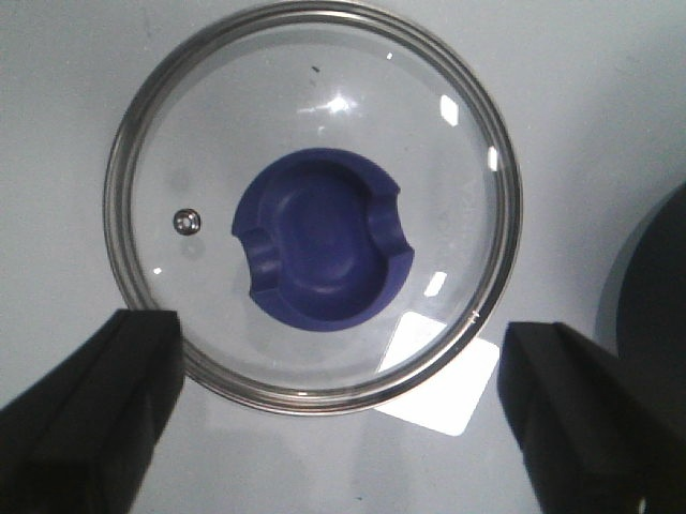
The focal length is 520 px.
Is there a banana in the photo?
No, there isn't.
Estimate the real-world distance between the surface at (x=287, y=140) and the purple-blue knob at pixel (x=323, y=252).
The 3D distance between the surface at (x=287, y=140) and the purple-blue knob at pixel (x=323, y=252) comes to 2.6in.
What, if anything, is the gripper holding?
It doesn't appear to be holding anything.
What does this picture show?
A round clear lid with a shiny metal rim, a dark blue-purple knob in its center and a small metal-ringed vent hole lies on a pale surface, with dark, blurry gripper fingers at the bottom corners and a dark rounded object at the right edge.
